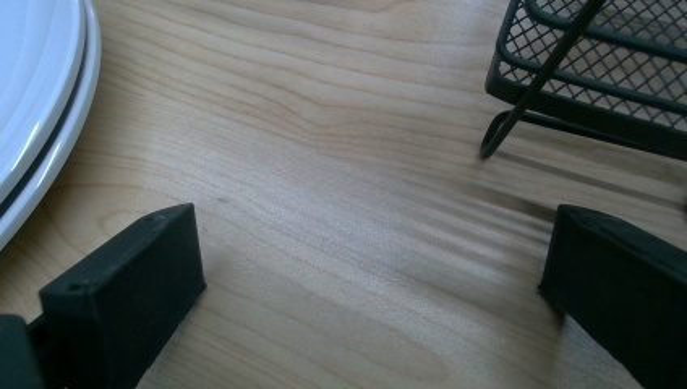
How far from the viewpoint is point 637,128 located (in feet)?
0.266

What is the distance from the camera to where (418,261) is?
9.8 centimetres

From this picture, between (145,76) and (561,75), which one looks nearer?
(561,75)

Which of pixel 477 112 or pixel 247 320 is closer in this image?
pixel 247 320

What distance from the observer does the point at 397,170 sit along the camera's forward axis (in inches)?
4.37

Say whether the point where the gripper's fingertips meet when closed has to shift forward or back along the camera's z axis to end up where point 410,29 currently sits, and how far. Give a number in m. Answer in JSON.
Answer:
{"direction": "forward", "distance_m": 0.027}

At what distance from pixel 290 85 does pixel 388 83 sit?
0.035 m

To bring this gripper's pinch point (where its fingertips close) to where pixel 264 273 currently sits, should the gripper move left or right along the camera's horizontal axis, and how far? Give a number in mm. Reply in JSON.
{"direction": "left", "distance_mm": 30}

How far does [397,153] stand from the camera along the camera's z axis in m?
0.114

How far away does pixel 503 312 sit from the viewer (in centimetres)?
9.2

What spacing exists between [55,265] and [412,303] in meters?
0.099

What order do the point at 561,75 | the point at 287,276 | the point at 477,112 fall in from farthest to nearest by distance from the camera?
the point at 477,112 → the point at 287,276 → the point at 561,75

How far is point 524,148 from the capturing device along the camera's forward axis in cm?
11.5

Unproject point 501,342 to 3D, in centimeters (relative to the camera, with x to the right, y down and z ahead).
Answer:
(4.0, 3.8, 8.8)

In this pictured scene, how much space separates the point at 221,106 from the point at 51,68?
0.154 feet

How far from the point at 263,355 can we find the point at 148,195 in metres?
0.060

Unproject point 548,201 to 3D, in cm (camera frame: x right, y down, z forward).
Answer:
(6.2, 0.2, 10.6)

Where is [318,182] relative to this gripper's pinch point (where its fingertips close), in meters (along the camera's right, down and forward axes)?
(-0.016, -0.010, -0.003)

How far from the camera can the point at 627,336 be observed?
0.064 meters

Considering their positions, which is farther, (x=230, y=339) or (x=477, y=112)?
(x=477, y=112)

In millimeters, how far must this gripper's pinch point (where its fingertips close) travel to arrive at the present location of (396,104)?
41

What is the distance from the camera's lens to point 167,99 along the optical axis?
12.5cm

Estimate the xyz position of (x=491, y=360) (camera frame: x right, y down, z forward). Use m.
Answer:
(0.037, 0.041, 0.087)

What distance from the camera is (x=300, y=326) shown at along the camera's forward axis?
90 mm

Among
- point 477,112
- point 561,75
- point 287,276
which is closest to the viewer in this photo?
point 561,75

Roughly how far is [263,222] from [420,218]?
0.151 feet
